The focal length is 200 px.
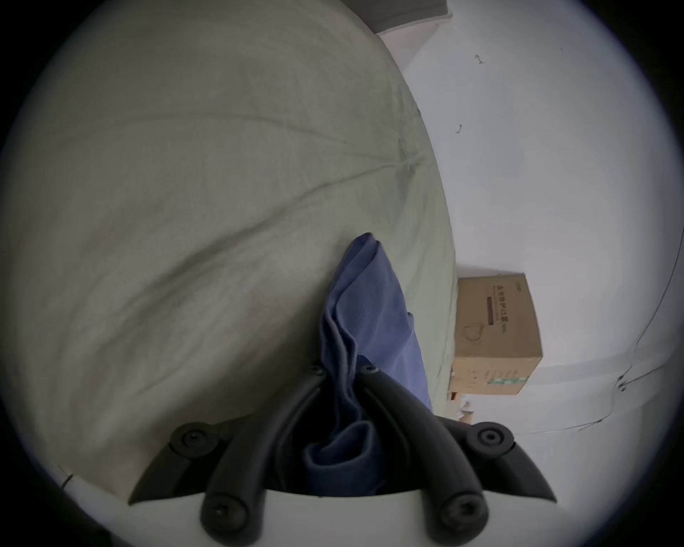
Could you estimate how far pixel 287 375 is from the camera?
8.5 cm

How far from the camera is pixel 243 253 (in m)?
0.070

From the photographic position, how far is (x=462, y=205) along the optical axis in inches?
36.98

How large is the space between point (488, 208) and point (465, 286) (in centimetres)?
52.6

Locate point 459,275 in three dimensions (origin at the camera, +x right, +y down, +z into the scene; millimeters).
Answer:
(799, 9, 1241)

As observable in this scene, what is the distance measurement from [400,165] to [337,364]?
270 millimetres

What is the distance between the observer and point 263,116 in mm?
73

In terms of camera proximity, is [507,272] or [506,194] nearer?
[506,194]

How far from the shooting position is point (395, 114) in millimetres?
286

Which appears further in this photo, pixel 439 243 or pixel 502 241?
pixel 502 241

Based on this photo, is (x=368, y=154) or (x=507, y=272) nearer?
(x=368, y=154)

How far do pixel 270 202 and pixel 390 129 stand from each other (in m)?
0.259

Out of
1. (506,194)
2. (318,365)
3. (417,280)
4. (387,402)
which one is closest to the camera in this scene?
(387,402)

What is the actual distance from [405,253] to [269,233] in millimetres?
184

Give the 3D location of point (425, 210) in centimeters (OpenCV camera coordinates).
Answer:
(16.7, -12.9, 37.2)

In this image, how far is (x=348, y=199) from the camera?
0.438 ft

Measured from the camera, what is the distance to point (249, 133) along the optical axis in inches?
2.70

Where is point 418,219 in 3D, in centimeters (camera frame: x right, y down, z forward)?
(12.6, -9.1, 31.1)

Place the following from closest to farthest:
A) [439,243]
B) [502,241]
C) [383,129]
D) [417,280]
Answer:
[383,129] → [417,280] → [439,243] → [502,241]

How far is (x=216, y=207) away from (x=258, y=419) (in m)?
0.075

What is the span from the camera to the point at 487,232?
3.140 feet

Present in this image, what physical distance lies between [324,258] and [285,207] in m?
0.035

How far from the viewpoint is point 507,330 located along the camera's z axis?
0.797 m
